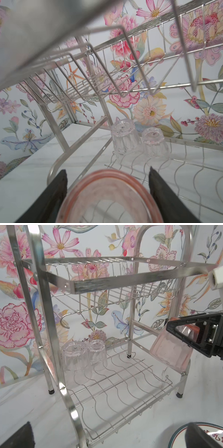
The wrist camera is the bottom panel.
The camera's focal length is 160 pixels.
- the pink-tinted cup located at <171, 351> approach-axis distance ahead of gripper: 0.193 m
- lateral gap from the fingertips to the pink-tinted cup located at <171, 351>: Right: 0.118 m
